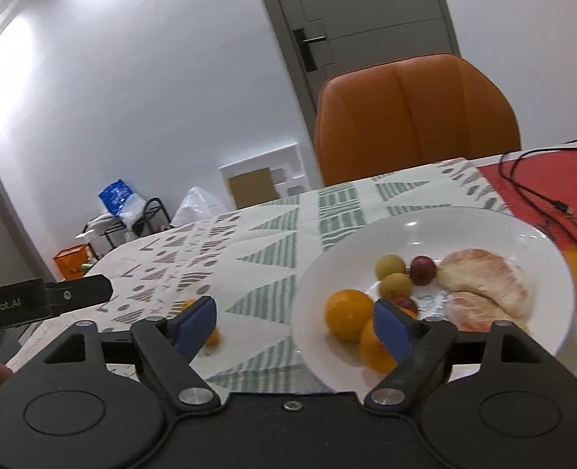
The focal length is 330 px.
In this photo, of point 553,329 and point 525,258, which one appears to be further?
point 525,258

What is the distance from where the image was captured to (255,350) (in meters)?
0.260

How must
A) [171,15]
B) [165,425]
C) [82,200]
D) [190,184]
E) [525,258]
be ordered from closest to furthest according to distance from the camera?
1. [165,425]
2. [525,258]
3. [171,15]
4. [190,184]
5. [82,200]

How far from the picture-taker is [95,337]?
0.075m

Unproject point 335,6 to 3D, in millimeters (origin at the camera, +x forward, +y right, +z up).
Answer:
(1300, 225, 1110)

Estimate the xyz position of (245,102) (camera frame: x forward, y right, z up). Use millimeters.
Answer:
(1612, -230, 694)

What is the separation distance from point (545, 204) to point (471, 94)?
44.8 cm

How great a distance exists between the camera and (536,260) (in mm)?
192

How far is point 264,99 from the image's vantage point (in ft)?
5.217

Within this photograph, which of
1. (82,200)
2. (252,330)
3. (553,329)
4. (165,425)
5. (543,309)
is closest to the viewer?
(165,425)

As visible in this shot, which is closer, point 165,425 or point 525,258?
point 165,425

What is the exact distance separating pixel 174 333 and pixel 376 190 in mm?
392

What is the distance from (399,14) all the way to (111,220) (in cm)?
206.2

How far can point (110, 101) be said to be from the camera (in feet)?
5.492

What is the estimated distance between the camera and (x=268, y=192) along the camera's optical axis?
1782 millimetres

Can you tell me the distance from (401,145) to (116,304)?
0.647 metres

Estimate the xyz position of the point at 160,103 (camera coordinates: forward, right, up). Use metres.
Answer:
(1.661, -0.733, 0.740)

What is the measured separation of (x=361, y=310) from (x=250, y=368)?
100 millimetres

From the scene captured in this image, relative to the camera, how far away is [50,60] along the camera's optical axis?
1540 mm

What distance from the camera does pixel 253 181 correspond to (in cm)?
176.6

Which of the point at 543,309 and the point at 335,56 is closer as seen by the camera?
the point at 543,309

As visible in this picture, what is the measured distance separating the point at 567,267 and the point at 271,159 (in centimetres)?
164.4

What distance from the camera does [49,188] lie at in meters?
2.036
